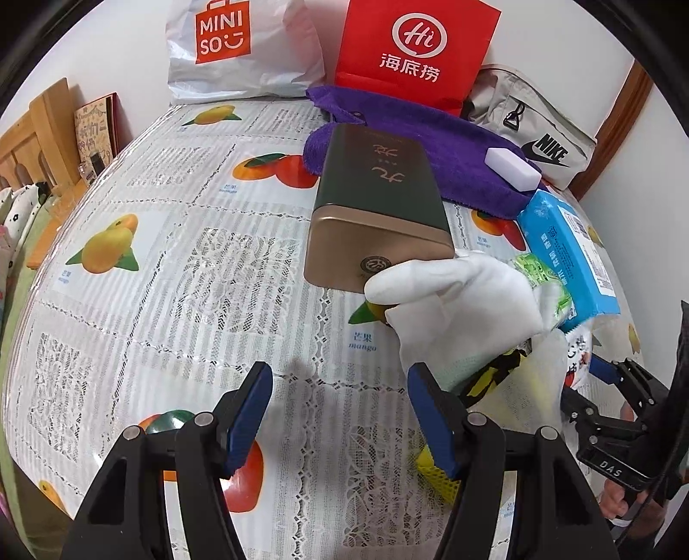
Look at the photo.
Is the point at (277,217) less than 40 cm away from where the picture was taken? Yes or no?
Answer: Yes
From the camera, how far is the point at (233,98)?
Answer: 29.5 cm
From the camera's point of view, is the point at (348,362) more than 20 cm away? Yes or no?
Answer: No
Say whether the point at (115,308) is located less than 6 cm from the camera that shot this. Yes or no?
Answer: No
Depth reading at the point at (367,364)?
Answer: 15.4 cm
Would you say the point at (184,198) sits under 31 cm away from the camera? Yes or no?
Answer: Yes
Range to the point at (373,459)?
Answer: 12.8 cm
